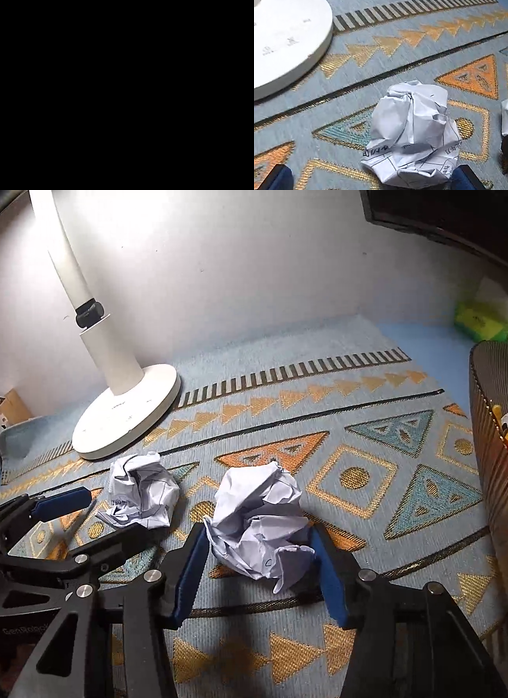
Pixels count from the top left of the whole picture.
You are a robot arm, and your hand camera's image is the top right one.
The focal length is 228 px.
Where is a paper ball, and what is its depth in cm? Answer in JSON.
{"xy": [412, 136], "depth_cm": 10.0}
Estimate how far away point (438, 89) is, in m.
0.115
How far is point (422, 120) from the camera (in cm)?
10.0
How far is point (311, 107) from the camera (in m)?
0.141
